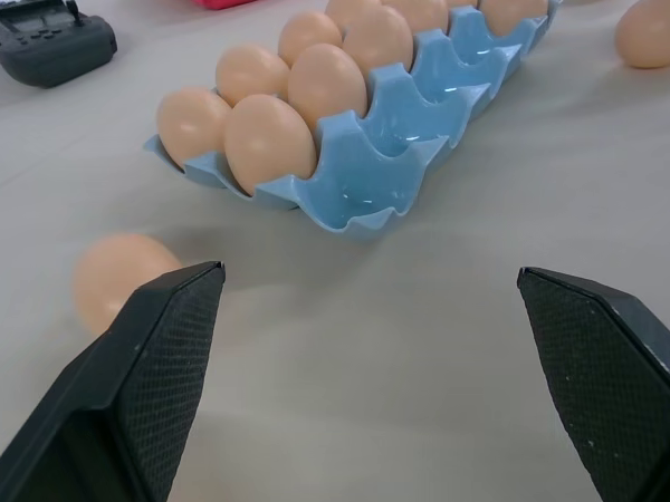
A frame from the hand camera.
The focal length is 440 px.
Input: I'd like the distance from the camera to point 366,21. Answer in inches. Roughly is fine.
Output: 9
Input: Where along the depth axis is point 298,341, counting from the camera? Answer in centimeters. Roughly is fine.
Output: 16
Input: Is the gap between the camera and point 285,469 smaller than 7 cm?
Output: no
